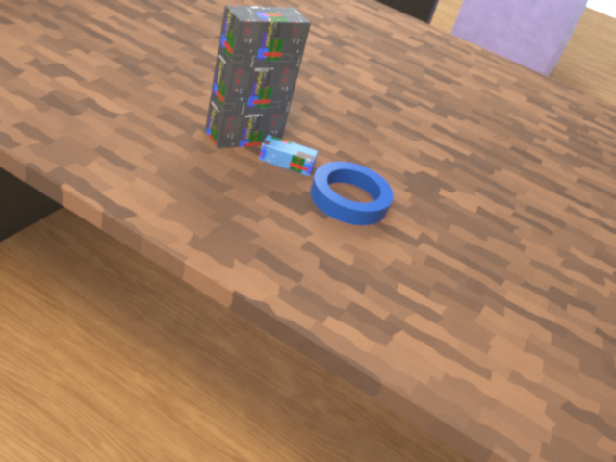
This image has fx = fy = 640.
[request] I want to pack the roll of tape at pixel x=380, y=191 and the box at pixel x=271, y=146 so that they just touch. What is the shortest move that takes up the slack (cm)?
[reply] 1
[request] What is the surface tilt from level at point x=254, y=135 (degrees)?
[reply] 90
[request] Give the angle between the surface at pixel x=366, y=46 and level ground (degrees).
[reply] 0
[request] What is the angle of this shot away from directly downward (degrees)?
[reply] 52
